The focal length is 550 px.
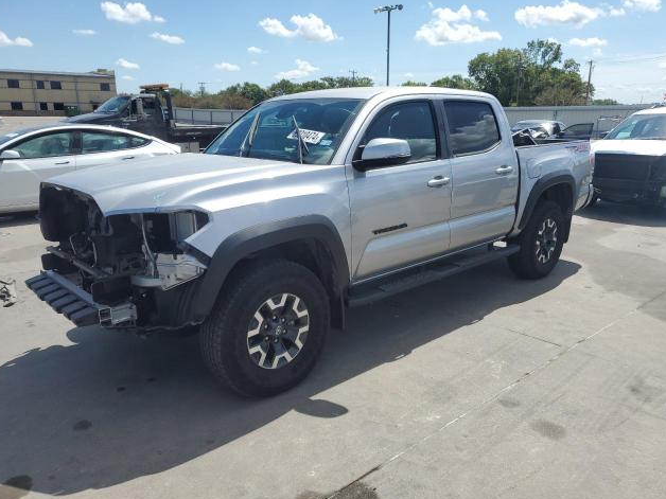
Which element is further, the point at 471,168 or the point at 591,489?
the point at 471,168

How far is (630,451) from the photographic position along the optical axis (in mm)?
3046

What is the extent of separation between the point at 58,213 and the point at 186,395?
161 centimetres

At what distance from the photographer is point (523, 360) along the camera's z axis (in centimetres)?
416

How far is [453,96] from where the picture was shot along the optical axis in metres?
4.90

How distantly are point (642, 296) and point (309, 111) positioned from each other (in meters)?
4.00

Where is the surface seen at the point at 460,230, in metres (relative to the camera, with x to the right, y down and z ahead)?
(1.12, -0.17, 4.80)

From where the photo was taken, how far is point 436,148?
4.57 metres

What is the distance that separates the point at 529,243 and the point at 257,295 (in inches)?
141

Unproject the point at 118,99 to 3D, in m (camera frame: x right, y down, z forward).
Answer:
(-6.10, -4.28, 15.50)

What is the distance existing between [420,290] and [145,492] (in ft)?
12.1

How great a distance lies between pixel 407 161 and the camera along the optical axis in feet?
14.1

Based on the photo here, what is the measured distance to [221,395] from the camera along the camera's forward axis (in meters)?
3.67

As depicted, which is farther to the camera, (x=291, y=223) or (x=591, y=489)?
(x=291, y=223)

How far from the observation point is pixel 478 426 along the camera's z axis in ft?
10.8

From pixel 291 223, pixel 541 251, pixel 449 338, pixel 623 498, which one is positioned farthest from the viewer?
pixel 541 251

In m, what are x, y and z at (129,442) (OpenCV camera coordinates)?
(-1.17, 1.11, 3.15)

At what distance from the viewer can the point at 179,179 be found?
3364 millimetres

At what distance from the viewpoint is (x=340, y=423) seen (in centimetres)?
333

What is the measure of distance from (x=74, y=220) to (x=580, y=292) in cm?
488

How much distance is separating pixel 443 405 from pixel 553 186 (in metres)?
3.50

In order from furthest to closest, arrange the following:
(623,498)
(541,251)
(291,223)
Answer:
(541,251) > (291,223) > (623,498)

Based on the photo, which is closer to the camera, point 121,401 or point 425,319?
point 121,401
